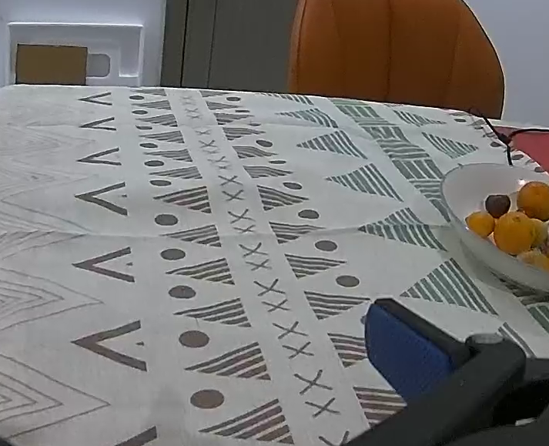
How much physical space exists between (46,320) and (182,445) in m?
0.123

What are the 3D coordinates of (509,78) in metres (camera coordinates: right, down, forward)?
(0.674, -0.386, 1.487)

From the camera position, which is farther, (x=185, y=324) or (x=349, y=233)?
(x=349, y=233)

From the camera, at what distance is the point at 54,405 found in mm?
281

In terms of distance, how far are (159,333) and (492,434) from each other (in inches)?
11.73

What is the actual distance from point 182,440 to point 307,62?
0.756 m

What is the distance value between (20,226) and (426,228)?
35.1cm

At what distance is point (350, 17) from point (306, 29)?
0.380 ft

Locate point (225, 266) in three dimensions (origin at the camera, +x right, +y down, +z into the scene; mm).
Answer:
(-35, 33, 424)

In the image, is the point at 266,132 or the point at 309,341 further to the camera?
the point at 266,132

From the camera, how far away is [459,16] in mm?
1065

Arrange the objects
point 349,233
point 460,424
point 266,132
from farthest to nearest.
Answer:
point 266,132 → point 349,233 → point 460,424

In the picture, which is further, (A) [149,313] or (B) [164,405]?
(A) [149,313]

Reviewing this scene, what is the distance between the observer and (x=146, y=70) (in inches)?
74.03

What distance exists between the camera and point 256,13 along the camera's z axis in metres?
1.869

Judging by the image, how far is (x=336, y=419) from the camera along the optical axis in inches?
12.30

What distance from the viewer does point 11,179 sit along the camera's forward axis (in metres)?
0.467

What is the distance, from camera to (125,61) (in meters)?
1.828

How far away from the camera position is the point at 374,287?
42.7cm

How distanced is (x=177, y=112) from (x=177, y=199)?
21.2 centimetres

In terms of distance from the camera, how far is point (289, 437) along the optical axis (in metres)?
0.296

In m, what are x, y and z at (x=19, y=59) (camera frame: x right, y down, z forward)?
(-0.834, -0.536, 1.704)

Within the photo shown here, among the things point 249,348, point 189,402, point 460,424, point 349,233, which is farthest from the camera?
point 349,233
